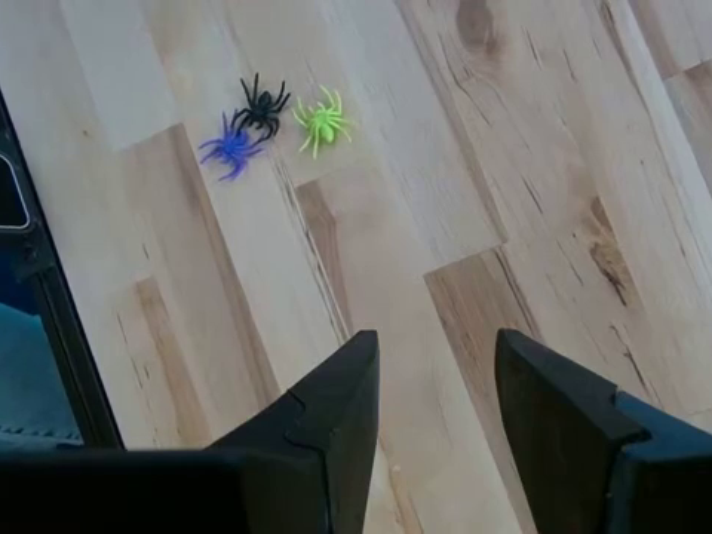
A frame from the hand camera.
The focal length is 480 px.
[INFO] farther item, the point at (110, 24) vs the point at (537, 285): the point at (110, 24)
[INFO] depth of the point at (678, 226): 0.203 m
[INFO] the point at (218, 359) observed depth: 0.256 m
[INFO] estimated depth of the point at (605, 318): 0.211 m
